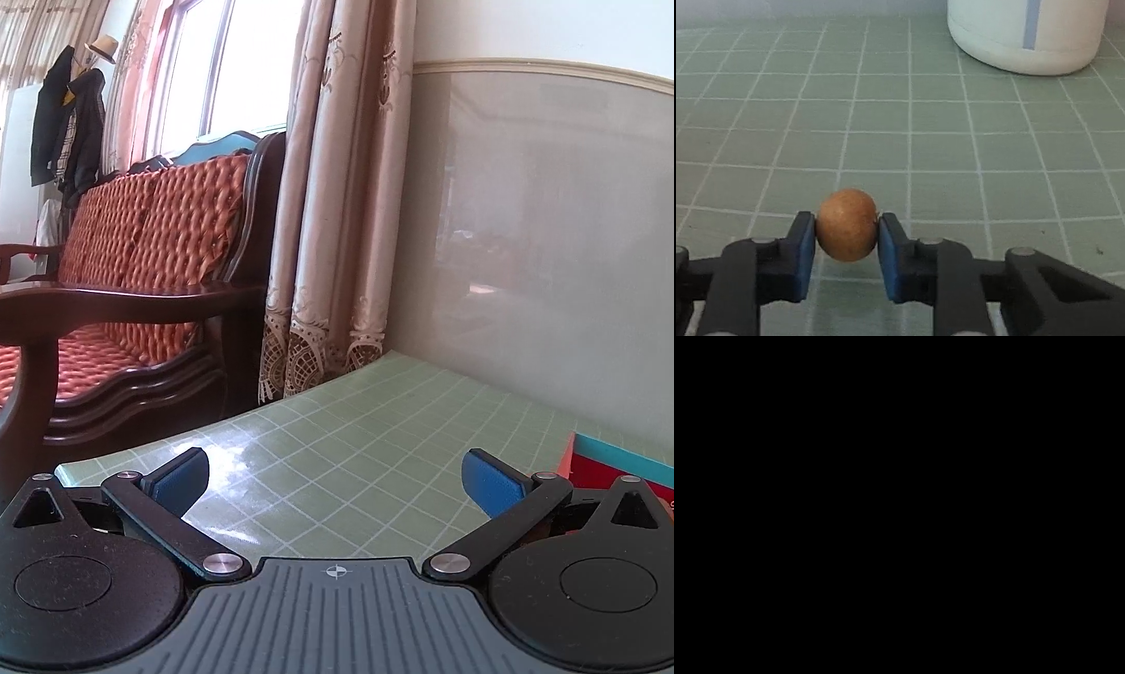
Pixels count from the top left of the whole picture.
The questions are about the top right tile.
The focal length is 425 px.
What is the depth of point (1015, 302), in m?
0.076
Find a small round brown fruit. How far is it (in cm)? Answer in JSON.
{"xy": [846, 232], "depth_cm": 12.1}
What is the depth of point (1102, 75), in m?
0.273
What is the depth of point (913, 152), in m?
0.224
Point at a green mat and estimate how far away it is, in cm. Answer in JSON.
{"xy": [1027, 163], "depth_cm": 20.8}
